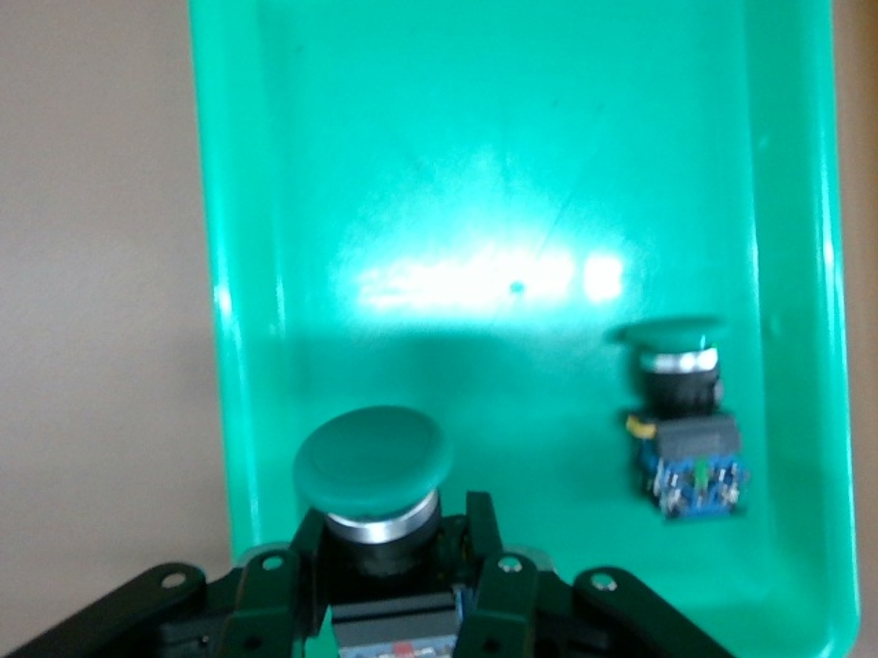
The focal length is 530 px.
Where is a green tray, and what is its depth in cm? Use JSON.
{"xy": [458, 188], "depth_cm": 23.6}
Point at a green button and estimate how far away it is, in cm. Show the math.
Location: (366, 465)
Endpoints: (304, 495), (438, 428)
Size in the image = sqrt((438 - 304)**2 + (495 - 428)**2) = 150 px
Physical size ~ 3.7 cm
Distance from the camera = focal length * physical size / size in the image = 530 * 3.7 / 150 = 13.1 cm
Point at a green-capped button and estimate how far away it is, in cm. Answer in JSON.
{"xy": [675, 335], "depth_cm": 21.2}
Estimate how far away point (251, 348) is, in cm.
22.5
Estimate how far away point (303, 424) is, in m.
0.241
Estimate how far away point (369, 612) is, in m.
0.128
